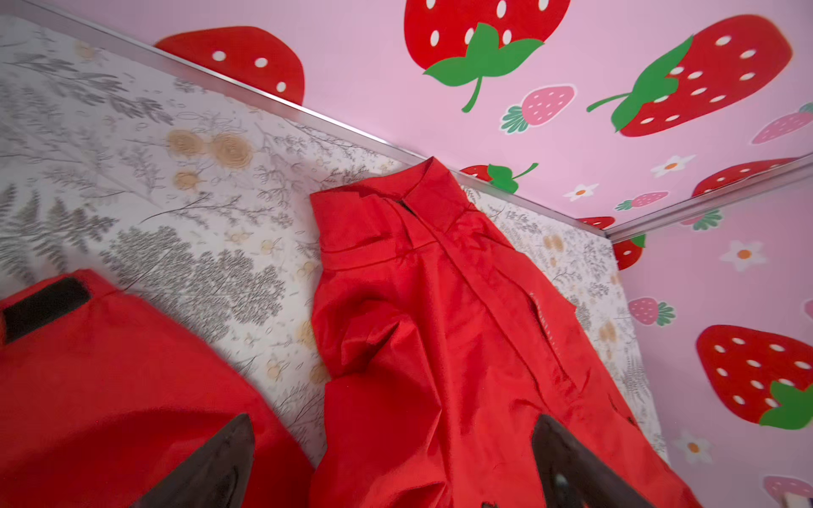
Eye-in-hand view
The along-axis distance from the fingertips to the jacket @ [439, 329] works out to 172 mm.
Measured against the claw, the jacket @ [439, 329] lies right.
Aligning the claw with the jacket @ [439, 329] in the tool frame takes 42 mm right and 108 mm down.
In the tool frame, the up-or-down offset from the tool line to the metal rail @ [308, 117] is 76 mm up.
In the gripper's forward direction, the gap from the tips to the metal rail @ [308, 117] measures 334 mm.
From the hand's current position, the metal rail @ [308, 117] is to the left.
